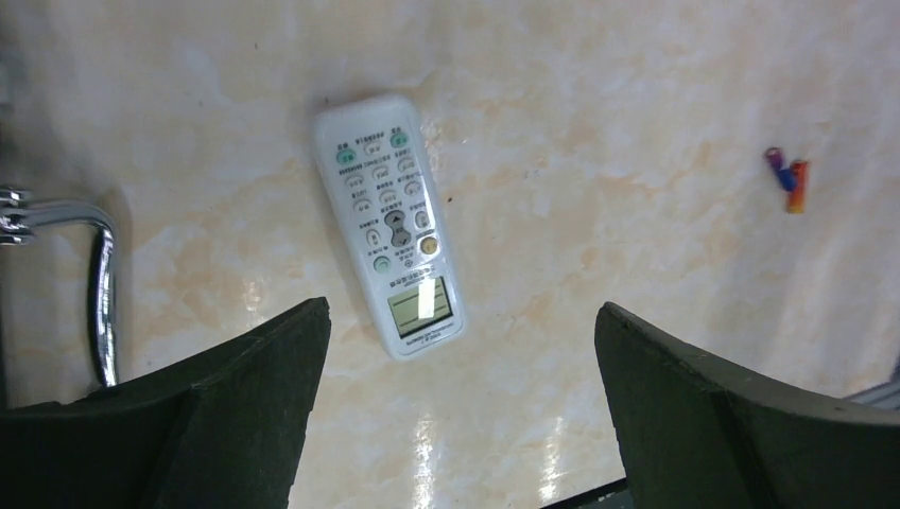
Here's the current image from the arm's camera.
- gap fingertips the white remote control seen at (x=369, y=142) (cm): 9.5
